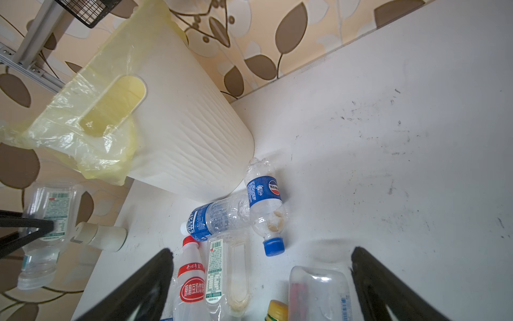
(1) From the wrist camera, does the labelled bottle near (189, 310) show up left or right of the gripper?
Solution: left
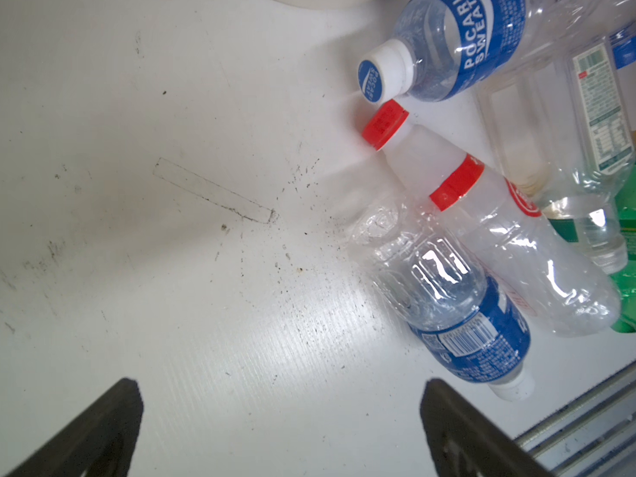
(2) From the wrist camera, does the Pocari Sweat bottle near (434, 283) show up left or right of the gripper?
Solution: right
